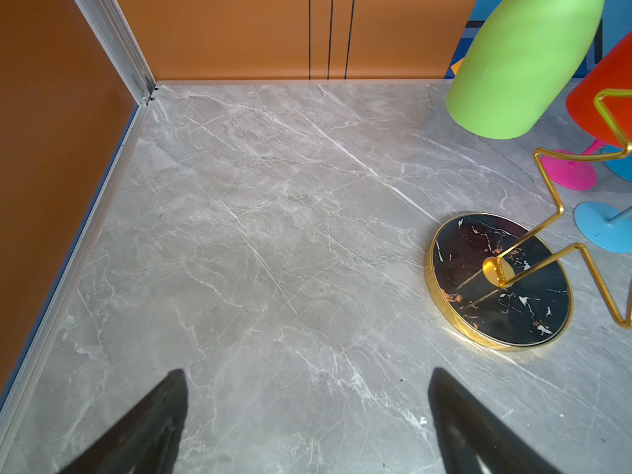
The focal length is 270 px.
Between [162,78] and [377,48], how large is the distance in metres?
0.435

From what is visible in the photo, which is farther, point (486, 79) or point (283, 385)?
point (283, 385)

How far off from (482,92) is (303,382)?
11.71 inches

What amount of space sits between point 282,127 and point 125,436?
0.445 meters

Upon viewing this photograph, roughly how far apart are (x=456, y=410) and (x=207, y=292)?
0.294m

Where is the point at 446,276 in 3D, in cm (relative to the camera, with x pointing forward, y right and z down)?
(31.1, 15.0, 4.2)

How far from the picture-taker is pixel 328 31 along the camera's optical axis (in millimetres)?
474

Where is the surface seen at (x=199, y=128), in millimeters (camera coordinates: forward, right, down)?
(446, -199, -173)

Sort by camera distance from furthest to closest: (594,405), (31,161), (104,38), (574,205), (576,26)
(104,38), (574,205), (31,161), (594,405), (576,26)

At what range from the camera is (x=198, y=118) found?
458 mm

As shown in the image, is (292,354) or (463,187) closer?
(292,354)

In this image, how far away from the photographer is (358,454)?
0.828 ft

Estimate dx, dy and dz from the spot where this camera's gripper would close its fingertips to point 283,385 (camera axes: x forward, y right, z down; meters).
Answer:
(0.182, -0.030, 0.094)

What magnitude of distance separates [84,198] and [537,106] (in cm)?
56.2

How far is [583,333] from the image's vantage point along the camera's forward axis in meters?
0.306

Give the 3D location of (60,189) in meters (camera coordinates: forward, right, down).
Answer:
(0.358, -0.355, -0.062)

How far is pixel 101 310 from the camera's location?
30.7cm

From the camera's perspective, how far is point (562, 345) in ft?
0.983

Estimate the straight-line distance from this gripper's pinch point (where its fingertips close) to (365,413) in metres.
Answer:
0.213

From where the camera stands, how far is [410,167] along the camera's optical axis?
16.28 inches

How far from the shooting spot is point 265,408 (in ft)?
0.876

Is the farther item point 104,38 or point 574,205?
point 104,38

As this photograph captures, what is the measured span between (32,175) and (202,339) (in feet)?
0.949

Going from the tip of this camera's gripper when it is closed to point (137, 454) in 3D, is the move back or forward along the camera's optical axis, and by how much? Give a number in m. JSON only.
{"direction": "back", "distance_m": 0.030}

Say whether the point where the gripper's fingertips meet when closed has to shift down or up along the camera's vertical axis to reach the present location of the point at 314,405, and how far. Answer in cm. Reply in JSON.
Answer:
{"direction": "down", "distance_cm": 10.8}

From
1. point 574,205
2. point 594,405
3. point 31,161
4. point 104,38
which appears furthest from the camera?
point 104,38

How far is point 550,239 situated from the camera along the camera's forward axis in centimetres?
36.0
